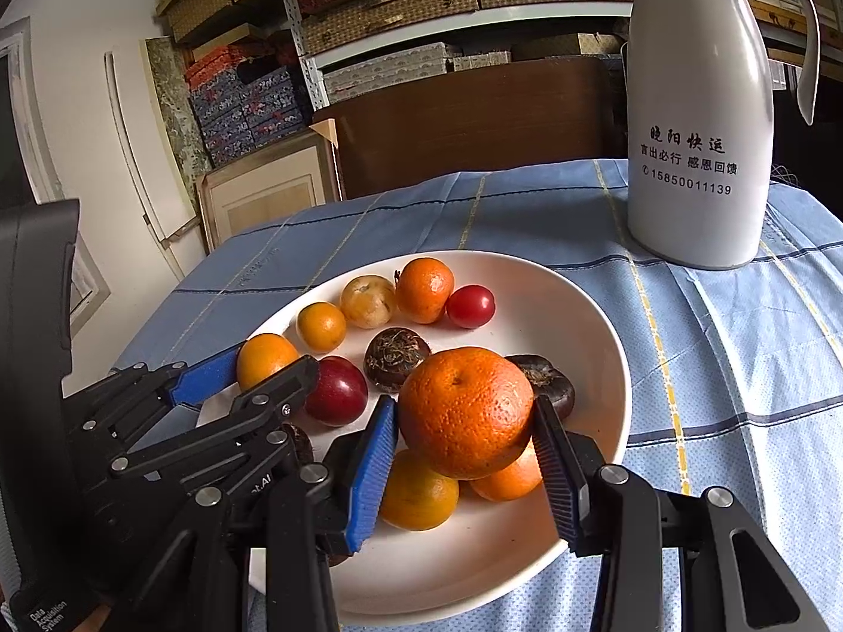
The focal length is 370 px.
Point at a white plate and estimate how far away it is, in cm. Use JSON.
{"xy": [405, 577], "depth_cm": 12.6}
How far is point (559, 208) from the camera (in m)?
0.38
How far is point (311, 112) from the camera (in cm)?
104.1
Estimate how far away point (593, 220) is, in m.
0.35
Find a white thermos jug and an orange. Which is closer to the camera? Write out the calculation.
White thermos jug: pixel (697, 64), depth ≈ 17.9 cm
Orange: pixel (464, 404), depth ≈ 10.7 cm
Depths: 10.7 < 17.9
Closer to the camera: orange
